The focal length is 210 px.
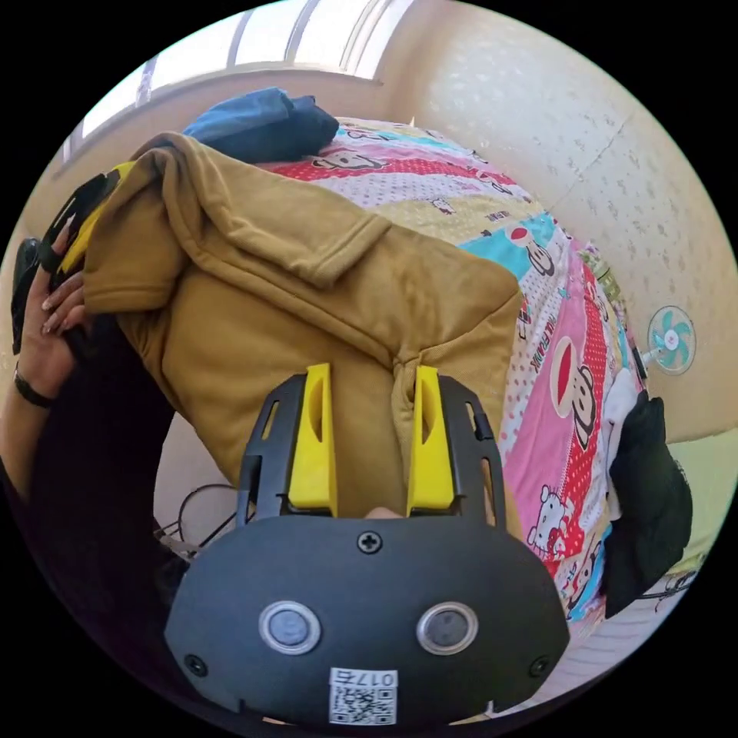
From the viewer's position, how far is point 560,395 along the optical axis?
0.270 meters

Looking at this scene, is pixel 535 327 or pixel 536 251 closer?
pixel 535 327

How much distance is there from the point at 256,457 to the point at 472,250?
416mm

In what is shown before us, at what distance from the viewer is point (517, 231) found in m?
0.428

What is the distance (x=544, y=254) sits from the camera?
1.472ft

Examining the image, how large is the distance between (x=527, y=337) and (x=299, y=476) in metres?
0.370

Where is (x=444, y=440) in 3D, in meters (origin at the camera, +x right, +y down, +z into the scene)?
(0.029, 0.025, 0.076)

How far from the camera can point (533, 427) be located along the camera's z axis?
0.733 feet

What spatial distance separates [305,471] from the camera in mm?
67

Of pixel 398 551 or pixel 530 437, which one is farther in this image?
pixel 530 437

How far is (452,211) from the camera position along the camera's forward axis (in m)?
0.352

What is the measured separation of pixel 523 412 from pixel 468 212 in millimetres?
444

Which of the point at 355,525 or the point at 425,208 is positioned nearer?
the point at 355,525

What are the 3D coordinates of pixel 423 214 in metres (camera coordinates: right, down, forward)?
(0.099, -0.282, 0.310)

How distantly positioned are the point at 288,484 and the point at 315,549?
0.026 m

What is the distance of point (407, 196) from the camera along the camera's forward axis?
32.5 cm

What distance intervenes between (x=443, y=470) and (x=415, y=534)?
0.089ft

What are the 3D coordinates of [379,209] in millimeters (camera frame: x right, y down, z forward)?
(18, -263, 283)

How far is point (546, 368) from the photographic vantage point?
0.922ft

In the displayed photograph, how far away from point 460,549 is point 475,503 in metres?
0.019

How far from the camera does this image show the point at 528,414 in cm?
22.9

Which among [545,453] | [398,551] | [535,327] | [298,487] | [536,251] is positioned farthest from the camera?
[536,251]

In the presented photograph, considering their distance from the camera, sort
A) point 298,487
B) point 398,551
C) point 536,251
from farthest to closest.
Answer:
point 536,251 > point 298,487 > point 398,551
